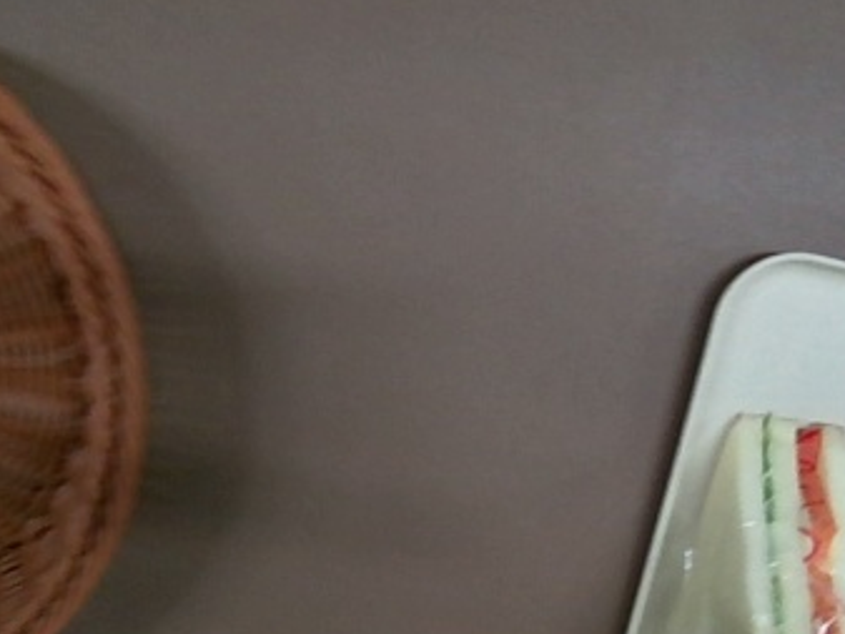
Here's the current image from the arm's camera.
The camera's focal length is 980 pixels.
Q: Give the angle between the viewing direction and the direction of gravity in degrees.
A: 7 degrees
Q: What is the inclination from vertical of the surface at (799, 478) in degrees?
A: 40 degrees
